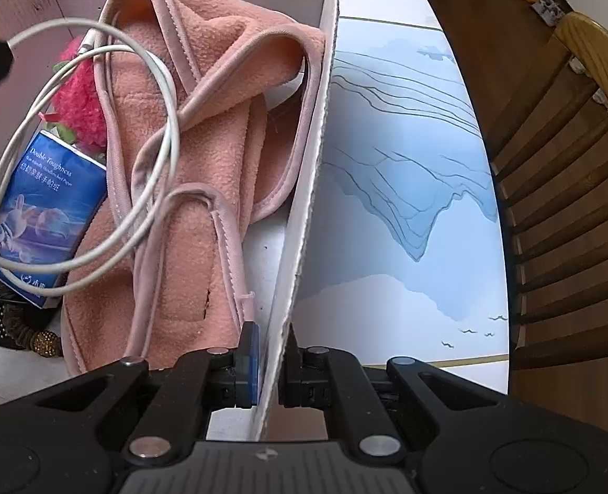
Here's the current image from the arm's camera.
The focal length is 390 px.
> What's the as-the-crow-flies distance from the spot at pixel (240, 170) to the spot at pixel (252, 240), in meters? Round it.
About 0.05 meters
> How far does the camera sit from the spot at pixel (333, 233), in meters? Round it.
About 0.23 meters
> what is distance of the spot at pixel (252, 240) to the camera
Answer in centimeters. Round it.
About 21 centimeters
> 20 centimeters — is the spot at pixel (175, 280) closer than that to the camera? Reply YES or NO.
YES
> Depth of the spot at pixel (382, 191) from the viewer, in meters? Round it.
About 0.24 meters
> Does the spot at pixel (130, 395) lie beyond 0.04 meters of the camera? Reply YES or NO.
YES
